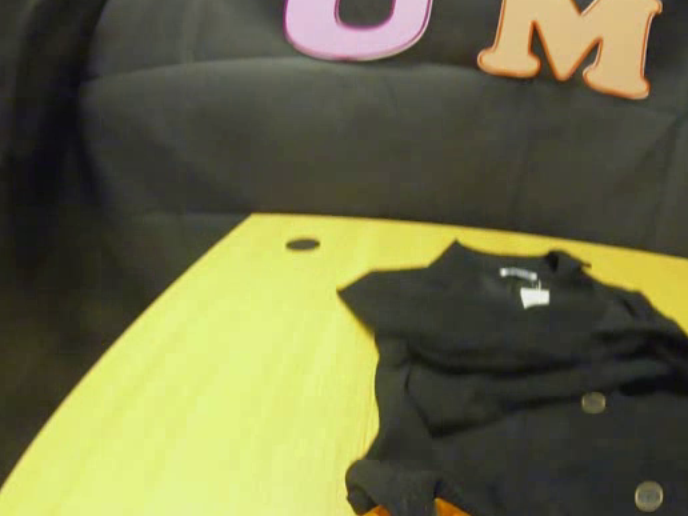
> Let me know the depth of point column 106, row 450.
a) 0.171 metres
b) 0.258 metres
b) 0.258 metres
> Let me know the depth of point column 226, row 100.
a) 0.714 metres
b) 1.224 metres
a) 0.714 metres
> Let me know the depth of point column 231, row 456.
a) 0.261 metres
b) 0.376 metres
a) 0.261 metres
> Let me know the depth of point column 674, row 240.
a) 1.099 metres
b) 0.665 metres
b) 0.665 metres
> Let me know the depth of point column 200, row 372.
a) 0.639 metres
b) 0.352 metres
b) 0.352 metres
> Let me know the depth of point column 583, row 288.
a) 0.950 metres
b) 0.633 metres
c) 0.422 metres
c) 0.422 metres
